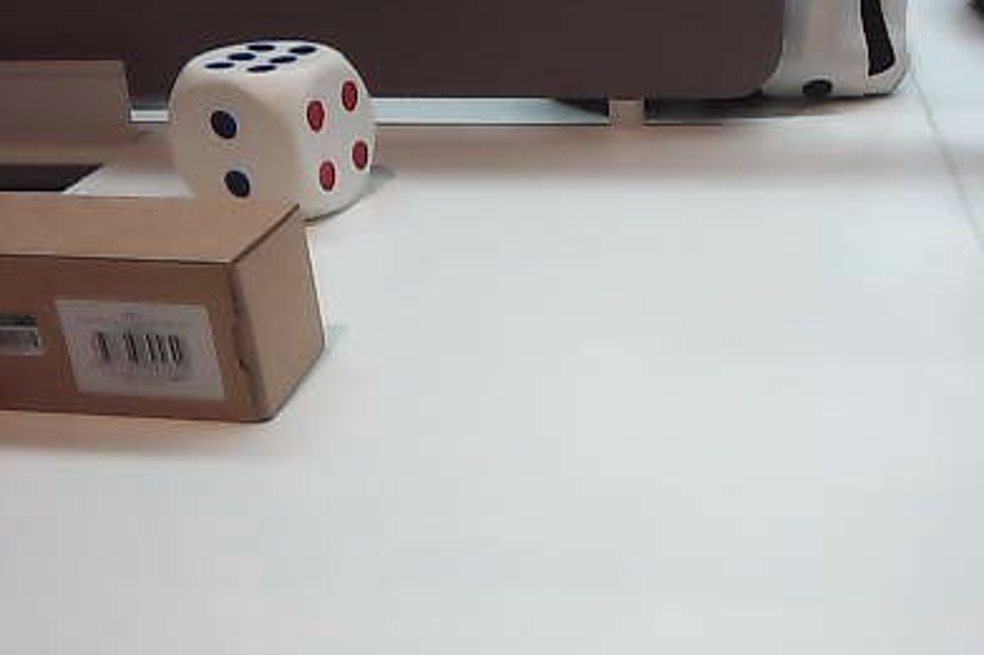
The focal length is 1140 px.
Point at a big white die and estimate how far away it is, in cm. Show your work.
Pixel: (273, 122)
Edges: (172, 129), (373, 129)
Size in pixels = 373 − 172 = 201 px
True size ≈ 10.5 cm
Distance from the camera = focal length × true size / size in pixels = 1140 × 10.5 / 201 = 59.6 cm
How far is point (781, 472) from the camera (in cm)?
40.4
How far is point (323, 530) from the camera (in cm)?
38.1
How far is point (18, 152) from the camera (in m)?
0.751
